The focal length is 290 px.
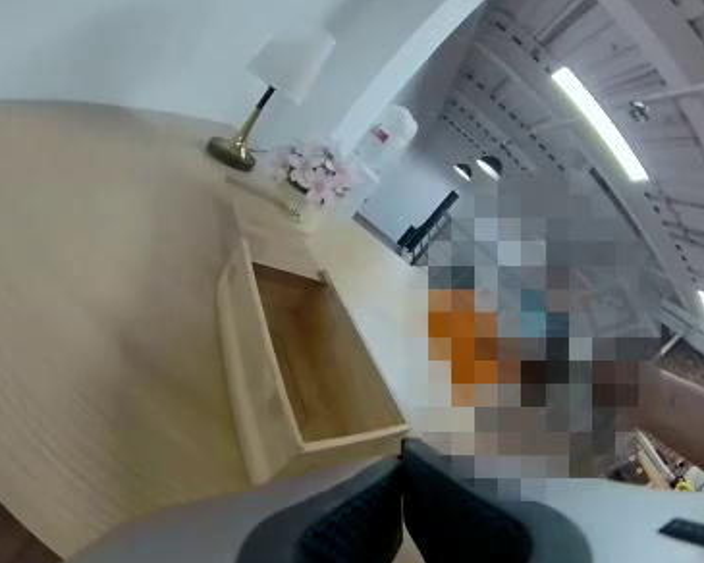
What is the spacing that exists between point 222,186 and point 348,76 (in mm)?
904

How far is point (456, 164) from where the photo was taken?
183.82 inches

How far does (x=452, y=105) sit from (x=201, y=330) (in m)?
5.444

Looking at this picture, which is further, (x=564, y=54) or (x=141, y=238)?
(x=564, y=54)

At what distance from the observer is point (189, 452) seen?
0.601 ft

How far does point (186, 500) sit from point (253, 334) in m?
0.129

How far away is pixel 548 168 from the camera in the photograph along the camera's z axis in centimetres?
374.1

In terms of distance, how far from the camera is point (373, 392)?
260mm

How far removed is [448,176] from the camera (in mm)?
4755

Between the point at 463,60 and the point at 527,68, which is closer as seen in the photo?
the point at 527,68

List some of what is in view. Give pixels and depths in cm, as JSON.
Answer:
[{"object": "container", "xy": [247, 375], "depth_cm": 21.9}]

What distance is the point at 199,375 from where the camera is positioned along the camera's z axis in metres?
0.240

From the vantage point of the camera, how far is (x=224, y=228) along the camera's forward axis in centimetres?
45.8

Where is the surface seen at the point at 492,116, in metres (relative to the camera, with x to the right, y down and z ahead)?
(2.152, -2.703, 4.013)

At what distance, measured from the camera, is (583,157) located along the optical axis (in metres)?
2.995

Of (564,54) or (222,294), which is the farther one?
(564,54)

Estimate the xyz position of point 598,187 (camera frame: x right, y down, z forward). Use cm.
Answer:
(322.1, -133.9, 298.4)

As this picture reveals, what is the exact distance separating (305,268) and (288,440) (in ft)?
0.734
